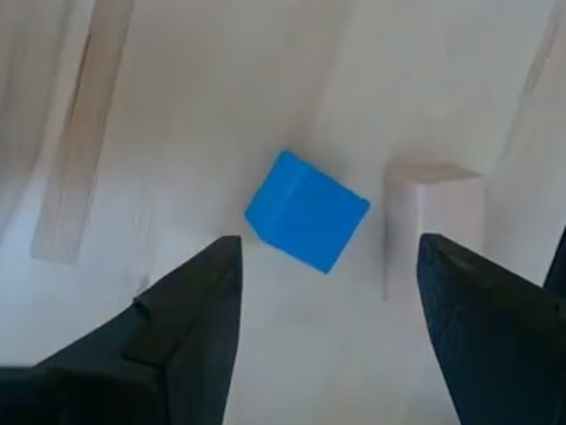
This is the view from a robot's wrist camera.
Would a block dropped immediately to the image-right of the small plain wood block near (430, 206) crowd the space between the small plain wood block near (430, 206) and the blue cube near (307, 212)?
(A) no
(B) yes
A
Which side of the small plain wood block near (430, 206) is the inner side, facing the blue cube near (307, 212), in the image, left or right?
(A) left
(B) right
A
